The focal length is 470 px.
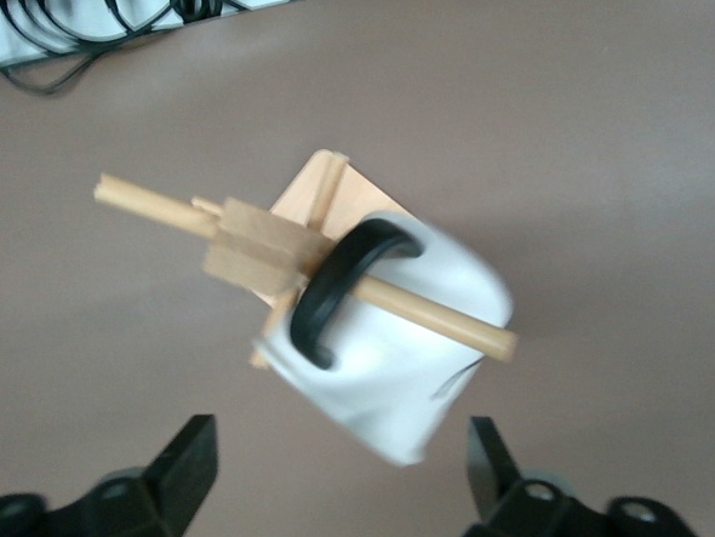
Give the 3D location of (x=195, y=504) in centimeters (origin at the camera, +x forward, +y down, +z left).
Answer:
(13.7, 6.9, 4.7)

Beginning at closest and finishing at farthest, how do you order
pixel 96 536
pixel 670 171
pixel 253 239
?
1. pixel 96 536
2. pixel 253 239
3. pixel 670 171

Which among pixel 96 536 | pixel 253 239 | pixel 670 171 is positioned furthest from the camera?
pixel 670 171

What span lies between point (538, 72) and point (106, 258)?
492mm

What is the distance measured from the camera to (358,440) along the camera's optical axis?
49.0cm

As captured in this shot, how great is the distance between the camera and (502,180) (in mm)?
481

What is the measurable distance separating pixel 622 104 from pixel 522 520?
1.649 ft

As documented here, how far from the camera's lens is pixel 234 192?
49.2 centimetres

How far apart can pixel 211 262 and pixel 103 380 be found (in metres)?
0.429

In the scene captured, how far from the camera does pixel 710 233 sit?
47.4cm

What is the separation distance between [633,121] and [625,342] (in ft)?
0.755

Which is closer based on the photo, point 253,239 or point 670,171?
point 253,239

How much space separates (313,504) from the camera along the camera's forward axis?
49.2 cm

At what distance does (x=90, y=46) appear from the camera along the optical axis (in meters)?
0.488

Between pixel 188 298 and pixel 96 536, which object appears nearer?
pixel 96 536

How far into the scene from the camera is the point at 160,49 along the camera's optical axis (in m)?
0.493

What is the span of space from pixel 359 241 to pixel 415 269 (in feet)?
0.118

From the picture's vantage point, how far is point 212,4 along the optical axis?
1.612 ft

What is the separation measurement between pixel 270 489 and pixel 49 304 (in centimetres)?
30.4

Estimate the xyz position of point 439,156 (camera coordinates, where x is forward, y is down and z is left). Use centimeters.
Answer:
(48.3, -11.5, -8.5)

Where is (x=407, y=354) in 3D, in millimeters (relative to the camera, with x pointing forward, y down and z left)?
(194, 36, -21)

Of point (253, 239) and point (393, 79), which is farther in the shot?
point (393, 79)

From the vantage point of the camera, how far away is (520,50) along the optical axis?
1.572 feet
